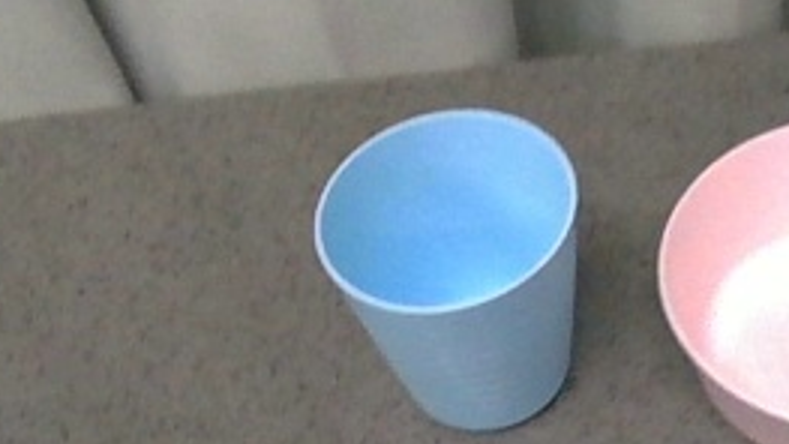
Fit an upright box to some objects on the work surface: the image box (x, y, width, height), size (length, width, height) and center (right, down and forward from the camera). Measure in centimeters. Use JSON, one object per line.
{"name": "light blue cup", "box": [315, 111, 264, 321], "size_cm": [7.7, 7.5, 8.5], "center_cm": [2.4, 2.3, 37.7]}

